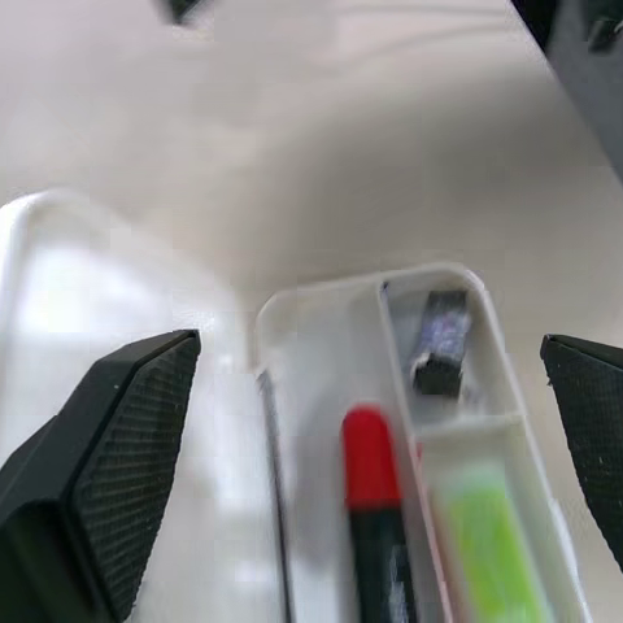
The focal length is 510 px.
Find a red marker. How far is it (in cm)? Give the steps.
Pixel: (378, 531)
Edge pixels: (349, 519), (400, 512)
Size in pixels = √((400 − 349)² + (519 − 512)²) = 51 px
True size ≈ 1.6 cm
Depth = focal length × true size ÷ size in pixels = 510 × 1.6 ÷ 51 = 16.0 cm
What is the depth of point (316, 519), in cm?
16.8
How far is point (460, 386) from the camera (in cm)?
17.9
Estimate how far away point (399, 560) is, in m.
0.15
